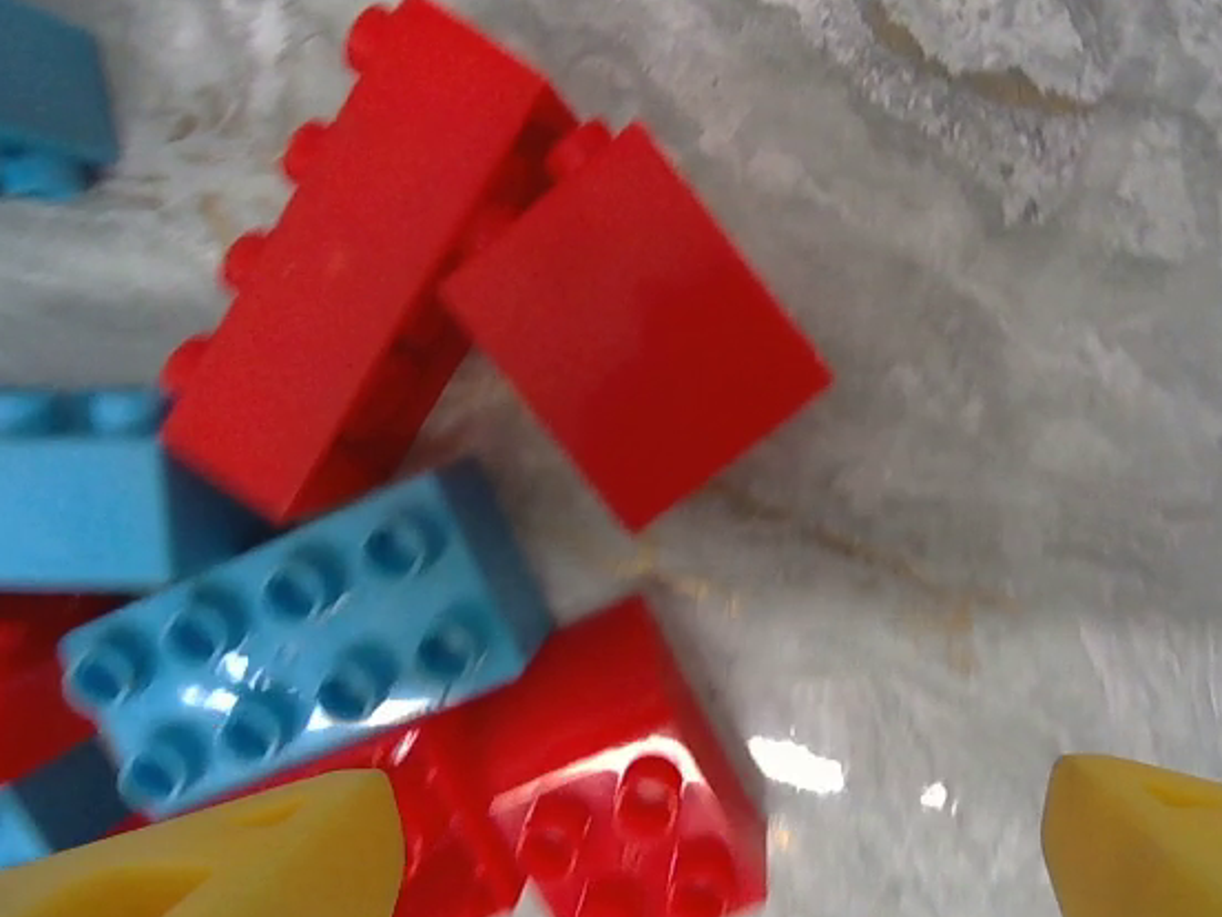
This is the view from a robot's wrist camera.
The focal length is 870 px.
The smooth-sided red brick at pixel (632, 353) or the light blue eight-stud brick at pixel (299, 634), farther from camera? light blue eight-stud brick
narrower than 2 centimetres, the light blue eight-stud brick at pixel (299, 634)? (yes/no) No.
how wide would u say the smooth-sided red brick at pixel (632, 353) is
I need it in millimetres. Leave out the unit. 31
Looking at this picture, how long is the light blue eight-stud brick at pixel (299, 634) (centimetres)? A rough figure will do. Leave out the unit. 7
